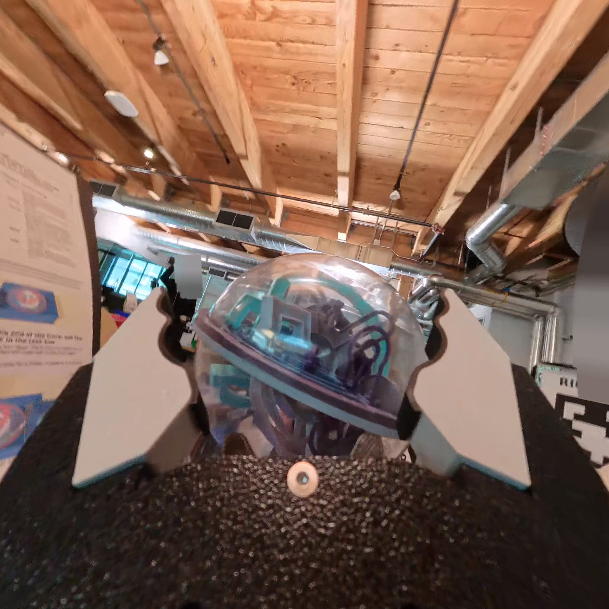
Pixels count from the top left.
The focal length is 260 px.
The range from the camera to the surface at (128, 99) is 9.0 feet.
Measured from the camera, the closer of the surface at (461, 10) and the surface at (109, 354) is the surface at (109, 354).
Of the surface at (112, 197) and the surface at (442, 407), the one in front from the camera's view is the surface at (442, 407).
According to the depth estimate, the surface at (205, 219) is 14.3 feet from the camera.
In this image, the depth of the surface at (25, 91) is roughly 12.3 feet.
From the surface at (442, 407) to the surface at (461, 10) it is 9.0 feet.
